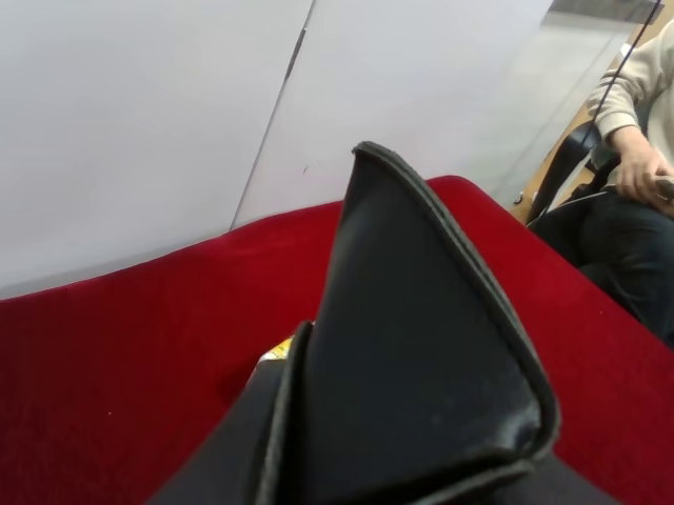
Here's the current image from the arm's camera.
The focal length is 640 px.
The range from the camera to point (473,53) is 63.5 centimeters.
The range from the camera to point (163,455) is 43.8 centimeters.
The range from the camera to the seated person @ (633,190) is 96.4 centimeters.
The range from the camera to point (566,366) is 61.3 centimeters.
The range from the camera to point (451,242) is 9.0 centimeters.
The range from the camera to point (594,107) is 104.9 centimeters.
